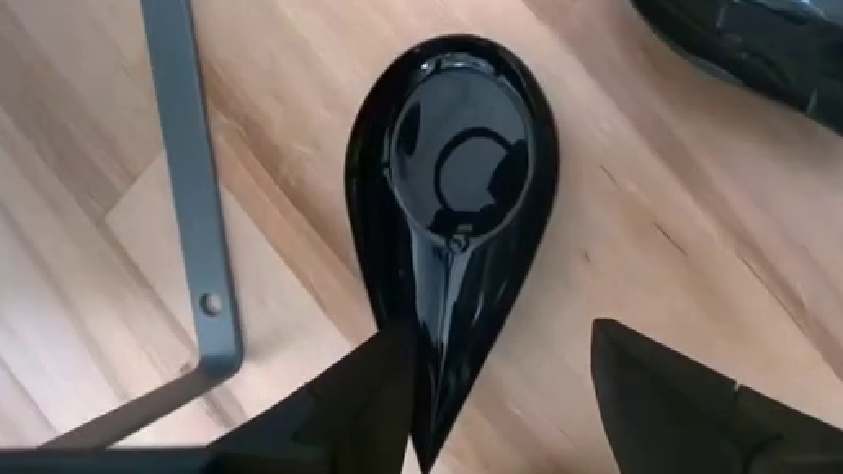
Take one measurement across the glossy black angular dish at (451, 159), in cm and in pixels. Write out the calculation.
Real size: about 4.2 cm
Edges: (348, 213), (521, 282)
Size in the image = sqrt((521 - 348)^2 + (282 - 213)^2) = 186 px
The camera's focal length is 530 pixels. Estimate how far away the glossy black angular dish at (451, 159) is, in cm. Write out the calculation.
Depth = focal length * real size / size in the image = 530 * 4.2 / 186 = 12.0 cm
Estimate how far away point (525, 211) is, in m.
0.114
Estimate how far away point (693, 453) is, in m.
0.069
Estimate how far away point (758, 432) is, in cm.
6.2
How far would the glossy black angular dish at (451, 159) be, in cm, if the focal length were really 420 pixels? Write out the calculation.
Depth = focal length * real size / size in the image = 420 * 4.2 / 186 = 9.5 cm
